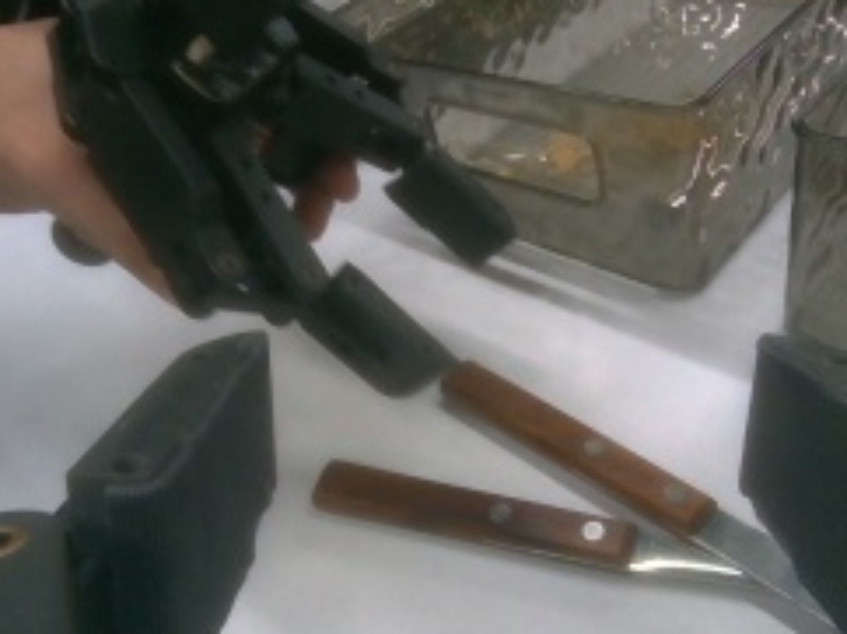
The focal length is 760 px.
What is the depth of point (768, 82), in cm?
25.6
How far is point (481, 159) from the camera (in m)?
0.322
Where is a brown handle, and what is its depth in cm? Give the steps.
Position in the image: (372, 495)
Edges: (319, 483), (630, 549)
Size in the image = √((630 − 319)² + (549 − 483)²) = 318 px
Real size ≈ 9.5 cm
Distance = focal length × real size / size in the image = 760 × 9.5 / 318 = 22.7 cm
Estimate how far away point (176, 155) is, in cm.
17.7
